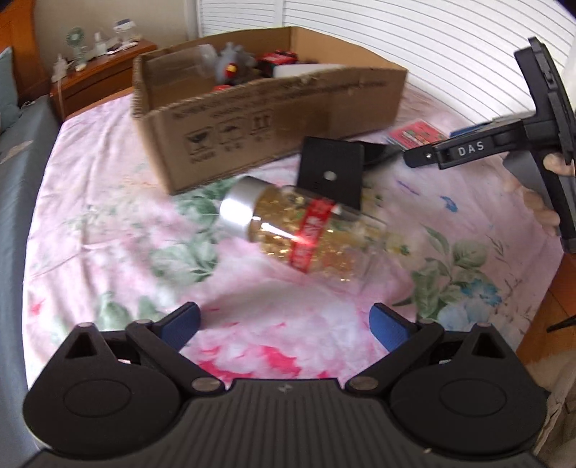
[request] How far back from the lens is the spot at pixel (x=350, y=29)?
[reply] Approx. 49.2 cm.
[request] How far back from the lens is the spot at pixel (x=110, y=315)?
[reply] Approx. 14.6 cm.
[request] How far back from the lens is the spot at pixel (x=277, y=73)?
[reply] Approx. 23.0 cm.
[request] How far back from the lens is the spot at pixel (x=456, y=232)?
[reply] Approx. 19.1 cm.
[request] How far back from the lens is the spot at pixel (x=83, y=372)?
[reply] Approx. 5.2 cm.
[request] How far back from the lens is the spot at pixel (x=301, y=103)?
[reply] Approx. 19.0 cm.
